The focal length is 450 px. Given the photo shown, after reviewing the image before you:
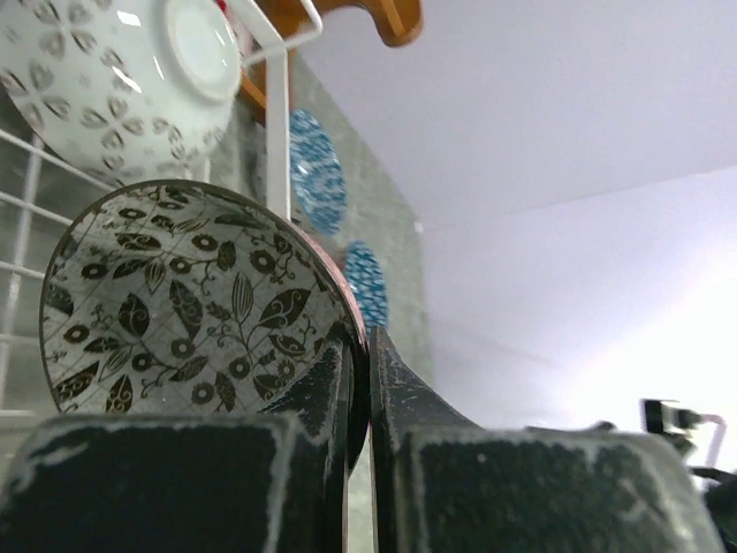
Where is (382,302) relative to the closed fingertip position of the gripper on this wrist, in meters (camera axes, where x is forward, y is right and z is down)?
(0.388, 0.017, 0.008)

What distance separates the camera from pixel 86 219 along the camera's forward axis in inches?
5.65

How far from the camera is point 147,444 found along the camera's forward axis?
0.108 ft

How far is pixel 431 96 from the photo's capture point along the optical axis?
0.663 meters

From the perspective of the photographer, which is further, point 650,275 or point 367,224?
point 650,275

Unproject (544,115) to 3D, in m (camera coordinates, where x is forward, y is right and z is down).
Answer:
(0.715, 0.282, -0.262)

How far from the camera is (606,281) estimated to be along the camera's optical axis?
88.5cm

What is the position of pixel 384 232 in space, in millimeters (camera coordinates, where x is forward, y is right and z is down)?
(774, 28, -81)

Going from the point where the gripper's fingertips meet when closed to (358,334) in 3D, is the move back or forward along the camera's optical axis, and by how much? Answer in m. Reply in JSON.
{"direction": "back", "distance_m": 0.018}

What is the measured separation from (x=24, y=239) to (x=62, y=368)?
95 millimetres

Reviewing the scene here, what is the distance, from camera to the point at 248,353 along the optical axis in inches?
6.97

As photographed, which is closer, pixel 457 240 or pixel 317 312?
pixel 317 312

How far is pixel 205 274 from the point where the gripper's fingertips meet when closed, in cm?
7.1

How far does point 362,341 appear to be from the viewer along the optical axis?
5.16 inches

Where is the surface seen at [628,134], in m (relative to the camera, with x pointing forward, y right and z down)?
(0.768, 0.449, -0.250)

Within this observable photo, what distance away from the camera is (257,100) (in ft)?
1.304

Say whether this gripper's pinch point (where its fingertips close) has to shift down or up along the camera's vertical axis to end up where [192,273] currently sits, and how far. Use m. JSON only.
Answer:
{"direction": "up", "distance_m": 0.021}

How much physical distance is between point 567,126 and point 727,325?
45.6cm

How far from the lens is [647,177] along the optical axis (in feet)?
2.989

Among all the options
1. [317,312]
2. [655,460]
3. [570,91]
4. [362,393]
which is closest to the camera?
[655,460]

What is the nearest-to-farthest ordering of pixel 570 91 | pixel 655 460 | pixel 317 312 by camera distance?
pixel 655 460 < pixel 317 312 < pixel 570 91

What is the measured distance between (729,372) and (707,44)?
53.2cm

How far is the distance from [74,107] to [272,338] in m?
0.138

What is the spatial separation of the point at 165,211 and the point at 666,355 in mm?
911

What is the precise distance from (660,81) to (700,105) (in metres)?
0.113

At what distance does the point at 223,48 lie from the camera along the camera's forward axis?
228 mm

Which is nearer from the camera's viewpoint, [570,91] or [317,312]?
[317,312]
